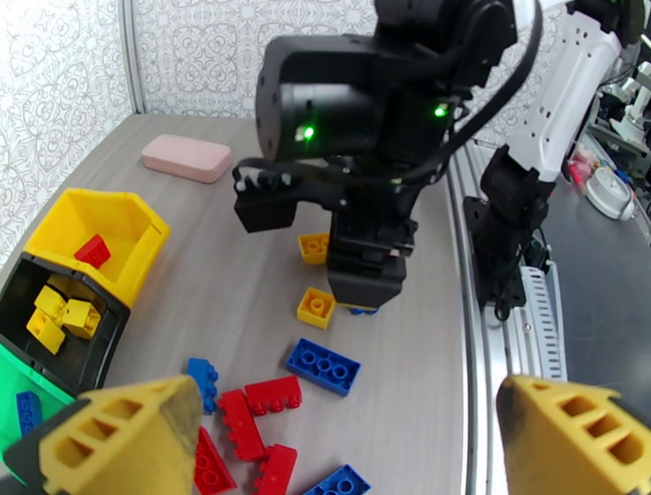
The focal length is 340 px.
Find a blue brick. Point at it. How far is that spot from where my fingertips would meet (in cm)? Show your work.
Where the fingertips would meet: pixel (349, 404), depth ≈ 9.0 cm
Blue brick: pixel (322, 367), depth ≈ 30.7 cm
Forward = object depth - fingertip depth = 30.7 - 9.0 = 21.7 cm
Right of the fingertips ≈ -2.0 cm
Down from the fingertips ≈ 7.5 cm
Total distance = √(forward² + right² + down²) = √(21.7² + (-2.0)² + 7.5²) = 23.0 cm
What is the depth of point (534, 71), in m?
0.54
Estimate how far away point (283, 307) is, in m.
0.36
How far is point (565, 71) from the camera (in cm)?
25.6
